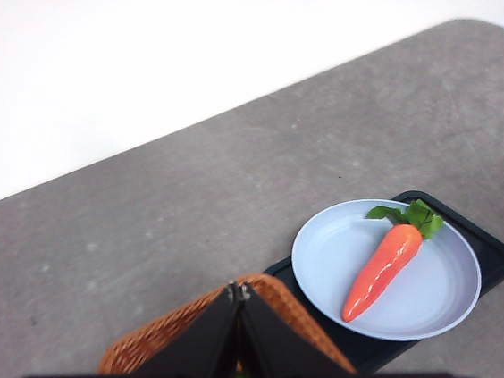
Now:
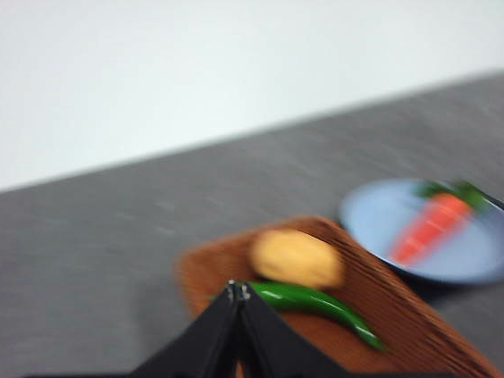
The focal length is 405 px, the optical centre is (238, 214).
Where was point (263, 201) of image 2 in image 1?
[207, 231]
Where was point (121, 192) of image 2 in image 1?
[45, 230]
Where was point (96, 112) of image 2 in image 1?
out of view
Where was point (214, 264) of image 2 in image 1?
[151, 350]
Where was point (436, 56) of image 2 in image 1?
[387, 17]
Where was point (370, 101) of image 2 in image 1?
[318, 76]
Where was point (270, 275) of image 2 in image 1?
hidden
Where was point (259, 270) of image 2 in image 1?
hidden
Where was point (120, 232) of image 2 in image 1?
[46, 291]
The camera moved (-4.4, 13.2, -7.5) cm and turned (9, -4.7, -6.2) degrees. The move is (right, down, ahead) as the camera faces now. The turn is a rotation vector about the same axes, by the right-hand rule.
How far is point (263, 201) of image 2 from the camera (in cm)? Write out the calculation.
In image 1: (207, 231)
Lens distortion: small
Corrected for the turn = (207, 231) rotated by (-9, 4.7, 6.2) degrees = (235, 294)
Disparity in y = 294 − 201 = 93 px
Pixels from centre = 294 − 214 = 80 px
Depth = (focal length × move down − pixels from centre × move ahead) / disparity = (405 × 13.2 − 80 × (-7.5)) / 93 = (5346 − (-600)) / 93 = 5946 / 93 = 63.9 cm
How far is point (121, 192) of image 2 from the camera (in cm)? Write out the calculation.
In image 1: (45, 230)
Lens distortion: small
Corrected for the turn = (45, 230) rotated by (-9, 4.7, 6.2) degrees = (78, 274)
Disparity in y = 274 − 192 = 82 px
Pixels from centre = 274 − 214 = 60 px
Depth = (focal length × move down − pixels from centre × move ahead) / disparity = (405 × 13.2 − 60 × (-7.5)) / 82 = (5346 − (-450)) / 82 = 5796 / 82 = 70.7 cm
